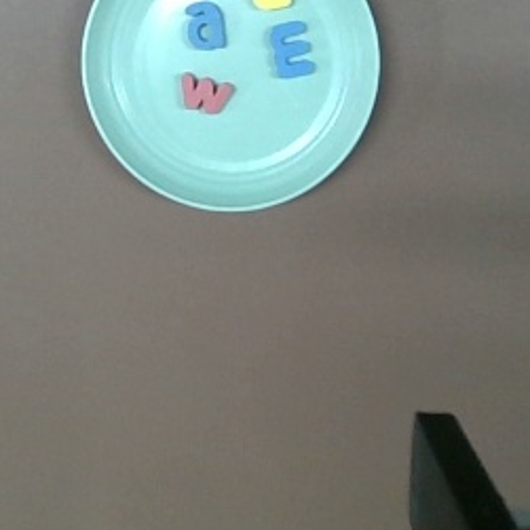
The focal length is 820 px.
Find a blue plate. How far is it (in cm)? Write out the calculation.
Pixel: (229, 49)
Endpoints: (83, 62), (379, 62)
Size in the image = 379 - 83 = 296 px
True size ≈ 19.8 cm
Distance from the camera = focal length × true size / size in the image = 820 × 19.8 / 296 = 54.9 cm
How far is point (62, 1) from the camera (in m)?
0.57
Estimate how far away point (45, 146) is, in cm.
59.1
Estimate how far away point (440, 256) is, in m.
0.59
